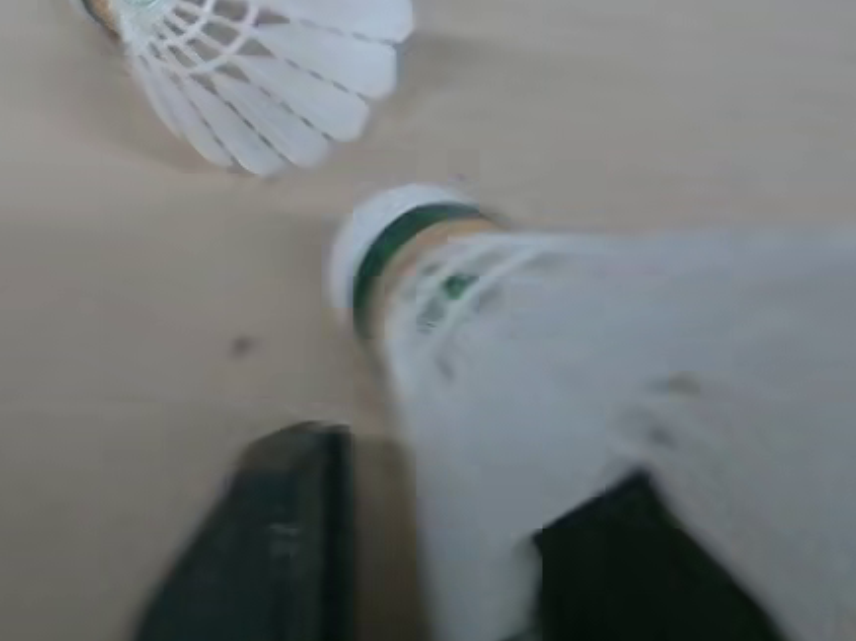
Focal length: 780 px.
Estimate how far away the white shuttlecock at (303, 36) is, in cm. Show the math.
Physical size: about 6.0 cm
Opposite edges: (119, 36), (407, 36)
Size in the image = 407 - 119 = 288 px
Depth = focal length * physical size / size in the image = 780 * 6.0 / 288 = 16.2 cm
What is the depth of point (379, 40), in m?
0.154
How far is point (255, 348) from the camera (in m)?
0.121
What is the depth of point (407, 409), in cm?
9.8
